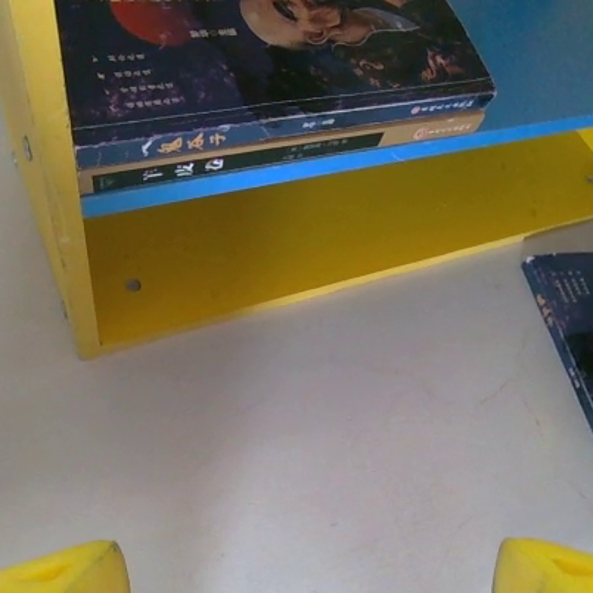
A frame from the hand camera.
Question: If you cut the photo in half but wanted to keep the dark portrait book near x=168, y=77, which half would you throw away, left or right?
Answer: Right

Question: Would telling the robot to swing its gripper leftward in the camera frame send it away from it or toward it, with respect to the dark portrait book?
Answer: Toward it

